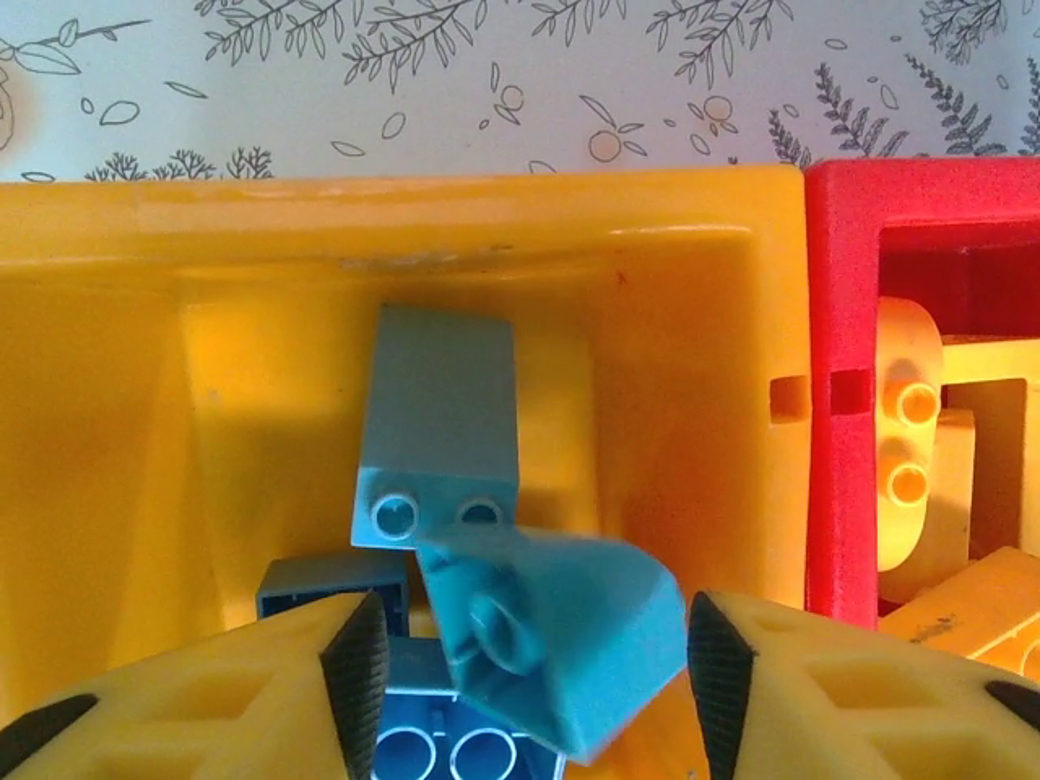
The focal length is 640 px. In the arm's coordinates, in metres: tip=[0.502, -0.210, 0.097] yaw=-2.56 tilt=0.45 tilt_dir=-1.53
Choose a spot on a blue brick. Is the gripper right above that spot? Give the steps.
Blue brick: pixel (553, 624)
Going straight down, the gripper lands at: (530, 610)
Error right in the picture ≈ 0.003 m
Error up in the picture ≈ -0.001 m
Picture right, in the arm's axes = (cos(yaw), sin(yaw)) = (cos(-2.56), sin(-2.56)) = (-0.836, -0.549)
Picture up, in the arm's axes = (-sin(yaw), cos(yaw)) = (0.549, -0.836)
Move = error right * picture right + error up * picture up = 0.003 * (-0.836, -0.549) + (-0.001) * (0.549, -0.836) = (-0.003, -0.001) m
New position = tip + move = (0.502, -0.210) + (-0.003, -0.001) = (0.499, -0.211) m
Length of the move = sqrt((-0.003)^2 + (-0.001)^2) = 0.003 m
Lined up (within 0.02 m)? 0.003 < 0.02, so yes
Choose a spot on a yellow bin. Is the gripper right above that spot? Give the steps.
Yellow bin: pixel (98, 408)
Going straight down, the gripper lands at: (530, 610)
Error right in the picture ≈ -0.065 m
Error up in the picture ≈ 0.033 m
Picture right, in the arm's axes = (cos(yaw), sin(yaw)) = (cos(-2.56), sin(-2.56)) = (-0.836, -0.549)
Picture up, in the arm's axes = (-sin(yaw), cos(yaw)) = (0.549, -0.836)
Move = error right * picture right + error up * picture up = -0.065 * (-0.836, -0.549) + 0.033 * (0.549, -0.836) = (0.072, 0.008) m
New position = tip + move = (0.502, -0.210) + (0.072, 0.008) = (0.574, -0.202) m
Length of the move = sqrt(0.072^2 + 0.008^2) = 0.072 m
Lined up (within 0.02 m)? 0.072 >= 0.02, so no
